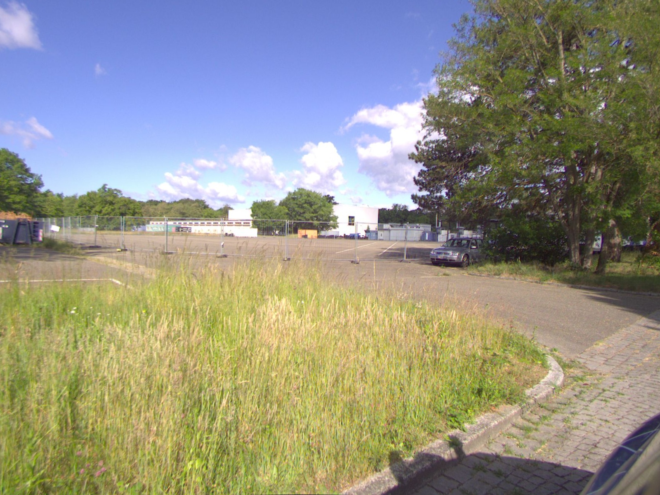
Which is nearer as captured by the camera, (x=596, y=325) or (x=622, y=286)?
(x=596, y=325)

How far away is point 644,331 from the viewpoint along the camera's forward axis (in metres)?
7.57

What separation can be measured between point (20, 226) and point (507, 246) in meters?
28.5

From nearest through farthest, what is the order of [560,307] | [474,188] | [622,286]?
[560,307], [622,286], [474,188]

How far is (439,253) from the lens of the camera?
2059 cm

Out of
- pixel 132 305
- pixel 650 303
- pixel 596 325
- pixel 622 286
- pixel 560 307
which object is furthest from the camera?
pixel 622 286

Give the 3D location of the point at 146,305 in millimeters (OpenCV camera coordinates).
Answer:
(-2149, 653, 4658)

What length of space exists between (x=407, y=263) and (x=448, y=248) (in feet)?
6.72

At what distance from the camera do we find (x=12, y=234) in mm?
24525

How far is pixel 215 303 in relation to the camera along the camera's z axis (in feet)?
17.9

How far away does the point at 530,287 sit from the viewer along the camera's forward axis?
12.9 metres

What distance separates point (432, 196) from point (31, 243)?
81.7 feet

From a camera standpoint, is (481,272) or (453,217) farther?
(453,217)

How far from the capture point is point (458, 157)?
25.0 m

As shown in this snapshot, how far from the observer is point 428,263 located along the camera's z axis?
835 inches

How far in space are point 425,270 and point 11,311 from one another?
51.5 ft

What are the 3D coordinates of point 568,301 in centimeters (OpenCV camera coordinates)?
(557, 122, 1001)

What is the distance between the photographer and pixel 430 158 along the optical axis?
25.8 m

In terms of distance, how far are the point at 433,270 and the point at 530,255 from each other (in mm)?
5117

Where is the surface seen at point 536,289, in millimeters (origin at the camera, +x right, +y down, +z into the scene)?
(5966, 1174, 12306)

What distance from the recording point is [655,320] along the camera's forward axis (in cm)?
873

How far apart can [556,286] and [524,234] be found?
440cm

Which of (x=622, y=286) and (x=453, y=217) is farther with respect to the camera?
(x=453, y=217)
